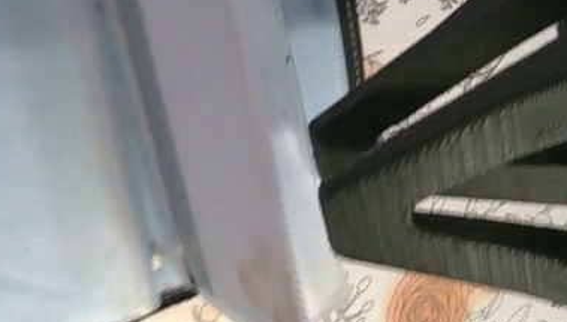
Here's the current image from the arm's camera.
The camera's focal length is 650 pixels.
Which is closer to where the photo was taken from, the spot at [153, 150] or the spot at [479, 54]?
A: the spot at [479, 54]
B: the spot at [153, 150]
A
What is the depth value of the spot at [65, 309]?
A: 0.108 m
B: 0.075 m
C: 0.156 m
D: 0.226 m
C
The spot at [296, 44] — depth?
A: 0.099 m
B: 0.184 m
B
For this image, determine the depth of the spot at [148, 141].
A: 0.161 m
B: 0.076 m
C: 0.344 m
A
depth from camera for the spot at [427, 3]
A: 0.217 m
B: 0.101 m
A
From the camera, how far is the spot at [308, 11]?
A: 0.126 m
B: 0.184 m
C: 0.086 m
B
